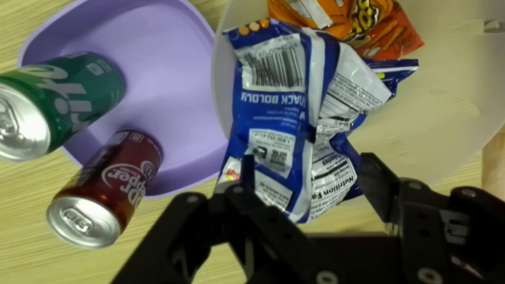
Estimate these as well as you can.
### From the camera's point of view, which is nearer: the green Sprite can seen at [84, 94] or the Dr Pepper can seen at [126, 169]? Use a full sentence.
Comparing the green Sprite can seen at [84, 94] and the Dr Pepper can seen at [126, 169], the smaller distance from the camera belongs to the green Sprite can.

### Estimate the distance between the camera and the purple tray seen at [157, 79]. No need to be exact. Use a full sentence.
The purple tray seen at [157, 79] appears at a camera distance of 27 cm.

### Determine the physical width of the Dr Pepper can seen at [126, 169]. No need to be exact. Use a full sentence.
The estimated width of the Dr Pepper can seen at [126, 169] is 6 cm.

